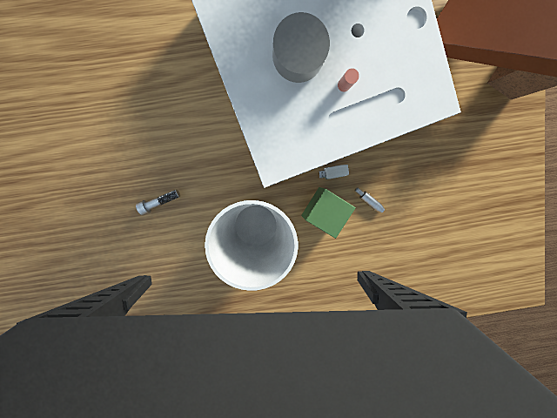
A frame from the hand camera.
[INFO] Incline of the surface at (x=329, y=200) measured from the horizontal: 0°
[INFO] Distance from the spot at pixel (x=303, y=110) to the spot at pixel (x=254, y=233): 0.147 m
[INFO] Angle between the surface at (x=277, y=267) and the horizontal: 83°
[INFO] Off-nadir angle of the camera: 8°
